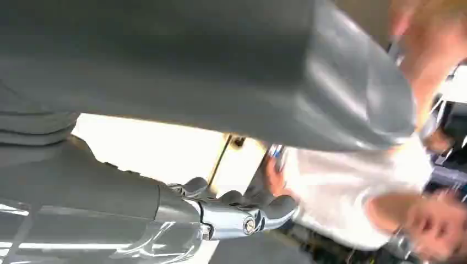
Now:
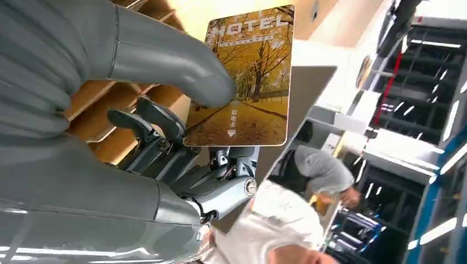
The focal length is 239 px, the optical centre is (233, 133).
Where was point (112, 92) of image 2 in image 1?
out of view
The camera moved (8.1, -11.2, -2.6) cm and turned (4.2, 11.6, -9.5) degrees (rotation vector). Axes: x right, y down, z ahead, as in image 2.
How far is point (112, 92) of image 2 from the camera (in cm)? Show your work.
Same point in image 1: out of view, so can't triangulate
Estimated depth ≈ 28.1 cm
